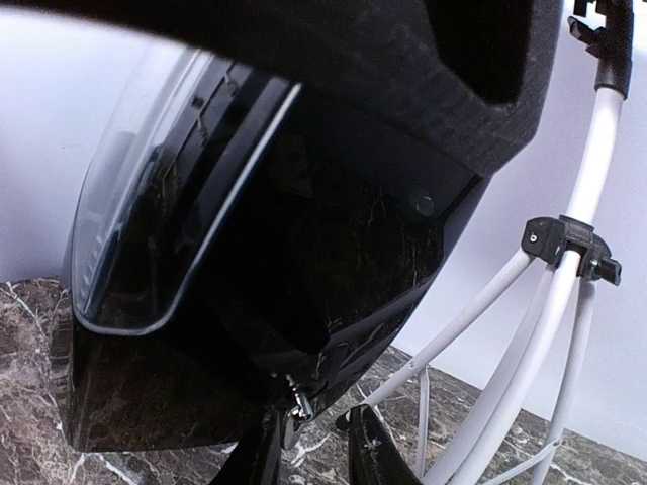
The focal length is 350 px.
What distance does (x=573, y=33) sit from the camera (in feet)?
0.476

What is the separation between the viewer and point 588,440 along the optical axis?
415 mm

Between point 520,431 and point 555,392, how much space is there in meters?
0.131

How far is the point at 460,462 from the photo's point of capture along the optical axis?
213 mm

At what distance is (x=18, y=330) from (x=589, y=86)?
0.937 meters

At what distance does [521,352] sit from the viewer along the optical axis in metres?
0.189

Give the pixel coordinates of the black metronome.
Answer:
[253,303]

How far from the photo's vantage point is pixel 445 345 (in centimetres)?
26.0

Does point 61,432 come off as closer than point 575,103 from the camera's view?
Yes

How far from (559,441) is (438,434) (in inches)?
8.72

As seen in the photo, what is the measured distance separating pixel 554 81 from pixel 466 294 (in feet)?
1.366

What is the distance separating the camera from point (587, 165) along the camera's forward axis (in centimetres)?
16.1

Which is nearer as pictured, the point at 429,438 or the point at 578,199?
the point at 578,199

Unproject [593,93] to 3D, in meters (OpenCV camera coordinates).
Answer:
(0.477, -0.256, 0.418)

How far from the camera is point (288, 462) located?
30.6cm

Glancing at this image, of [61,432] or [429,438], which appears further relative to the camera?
[429,438]

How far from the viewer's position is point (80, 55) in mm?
415

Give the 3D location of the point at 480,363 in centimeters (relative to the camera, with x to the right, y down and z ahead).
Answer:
(30.6, 22.0, 56.1)
